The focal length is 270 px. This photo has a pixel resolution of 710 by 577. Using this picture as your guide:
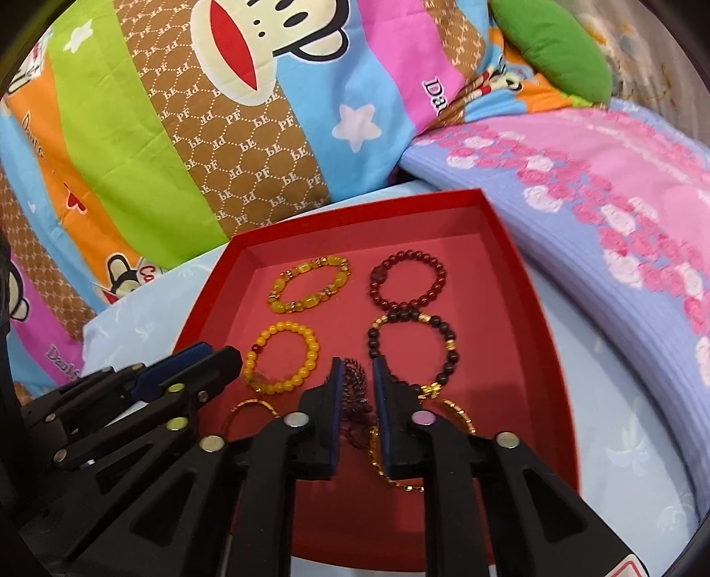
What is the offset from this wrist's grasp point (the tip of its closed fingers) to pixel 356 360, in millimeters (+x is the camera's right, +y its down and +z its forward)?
(-1, 6, 55)

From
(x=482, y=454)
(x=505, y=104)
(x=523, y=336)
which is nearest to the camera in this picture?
(x=482, y=454)

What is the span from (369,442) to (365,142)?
30.5 centimetres

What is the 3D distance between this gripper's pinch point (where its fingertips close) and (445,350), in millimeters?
70

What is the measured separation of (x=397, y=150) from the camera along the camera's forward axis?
0.304 metres

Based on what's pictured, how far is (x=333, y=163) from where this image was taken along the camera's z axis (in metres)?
0.291

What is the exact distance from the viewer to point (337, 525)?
0.115 metres

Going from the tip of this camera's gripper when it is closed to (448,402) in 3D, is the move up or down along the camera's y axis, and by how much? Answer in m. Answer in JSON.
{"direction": "down", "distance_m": 0.021}

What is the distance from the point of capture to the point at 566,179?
0.618 feet

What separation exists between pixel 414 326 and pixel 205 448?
15.4 centimetres

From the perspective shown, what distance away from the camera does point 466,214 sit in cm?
21.6

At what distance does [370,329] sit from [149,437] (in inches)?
6.01

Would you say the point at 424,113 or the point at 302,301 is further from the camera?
the point at 424,113

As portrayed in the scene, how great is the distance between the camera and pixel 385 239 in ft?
0.804

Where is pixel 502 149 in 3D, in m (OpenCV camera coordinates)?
(0.169, -0.173, 0.252)

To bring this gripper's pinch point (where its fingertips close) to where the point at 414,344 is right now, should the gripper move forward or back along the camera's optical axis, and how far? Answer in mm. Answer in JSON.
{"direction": "forward", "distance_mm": 50}

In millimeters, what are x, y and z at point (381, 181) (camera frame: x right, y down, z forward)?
(32, -149, 328)

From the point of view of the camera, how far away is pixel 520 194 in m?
0.193

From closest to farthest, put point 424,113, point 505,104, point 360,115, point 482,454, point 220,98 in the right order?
1. point 482,454
2. point 220,98
3. point 360,115
4. point 424,113
5. point 505,104

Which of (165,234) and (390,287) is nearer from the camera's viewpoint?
(390,287)

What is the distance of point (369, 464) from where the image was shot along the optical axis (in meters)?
0.135

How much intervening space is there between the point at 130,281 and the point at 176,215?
0.157 meters

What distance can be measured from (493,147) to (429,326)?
237mm

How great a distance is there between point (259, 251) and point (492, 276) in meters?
0.221

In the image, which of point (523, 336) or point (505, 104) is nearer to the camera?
point (523, 336)

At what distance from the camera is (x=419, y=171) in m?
0.290

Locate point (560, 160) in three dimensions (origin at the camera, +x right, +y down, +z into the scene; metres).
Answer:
(0.221, -0.149, 0.209)
